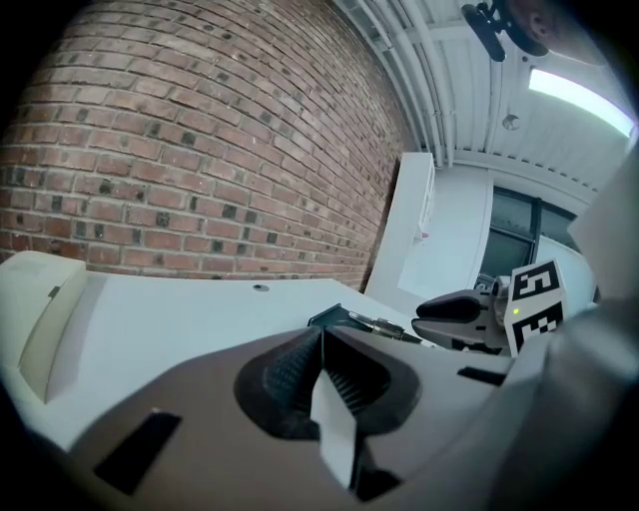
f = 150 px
1. Where along the depth axis is the tray located at (x=327, y=318), counting from the camera?
(1) 12 inches (2) 6 inches
1
2. I'd like the distance from the camera to point (x=273, y=284).
(1) 22 inches (2) 10 inches
1
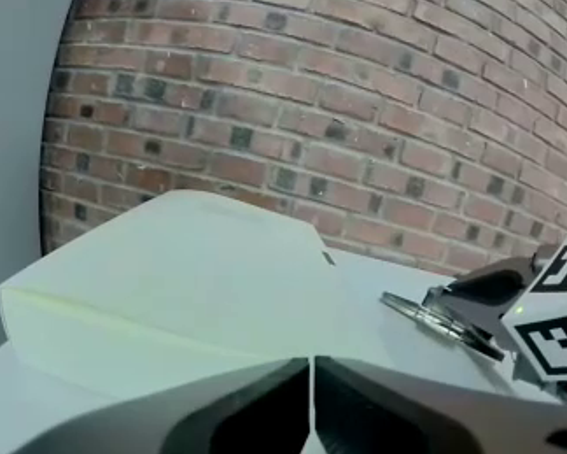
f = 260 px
3. Where along the depth axis is point (x=100, y=432), counting from the camera?
(1) 2 inches (2) 4 inches
1
4. I'd like the distance from the camera to point (x=434, y=107).
(1) 9 inches (2) 13 inches (3) 18 inches
3
